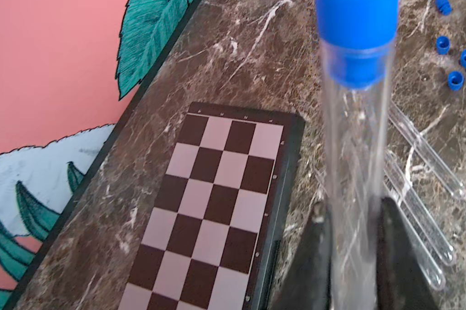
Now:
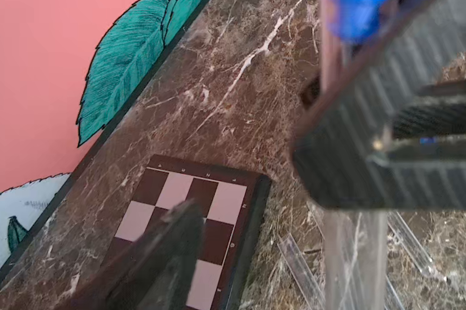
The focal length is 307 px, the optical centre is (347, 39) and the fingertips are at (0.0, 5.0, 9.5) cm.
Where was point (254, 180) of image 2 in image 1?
[290, 120]
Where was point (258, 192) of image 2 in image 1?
[294, 130]
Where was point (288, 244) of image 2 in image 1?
[324, 176]
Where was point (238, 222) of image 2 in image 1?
[278, 157]
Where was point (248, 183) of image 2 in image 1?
[285, 123]
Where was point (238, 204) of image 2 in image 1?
[277, 141]
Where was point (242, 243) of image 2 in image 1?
[282, 175]
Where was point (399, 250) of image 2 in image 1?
[430, 177]
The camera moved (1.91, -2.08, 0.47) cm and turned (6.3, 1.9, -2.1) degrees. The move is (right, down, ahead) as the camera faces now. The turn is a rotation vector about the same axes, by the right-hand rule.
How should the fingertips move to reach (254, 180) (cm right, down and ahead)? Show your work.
Match in image 1: (290, 120)
Lens distortion: small, but non-square pixels can throw off triangulation
Estimated depth ≈ 31.9 cm
Right of the camera ≈ -9.6 cm
Down from the camera ≈ 13.7 cm
Offset = (right, down, depth) - fingertips = (-9.6, 13.7, 31.9) - (0.0, 5.0, 9.5) = (-9.6, 8.7, 22.4) cm
Would the fingertips close on that exact spot? no
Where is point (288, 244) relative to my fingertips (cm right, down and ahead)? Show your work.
Match in image 1: (324, 176)
Lens distortion: small, but non-square pixels can throw off triangulation
Estimated depth ≈ 30.8 cm
Right of the camera ≈ -6.0 cm
Down from the camera ≈ 19.3 cm
Offset = (right, down, depth) - fingertips = (-6.0, 19.3, 30.8) - (0.0, 5.0, 9.5) = (-6.0, 14.3, 21.3) cm
Would the fingertips close on that exact spot? no
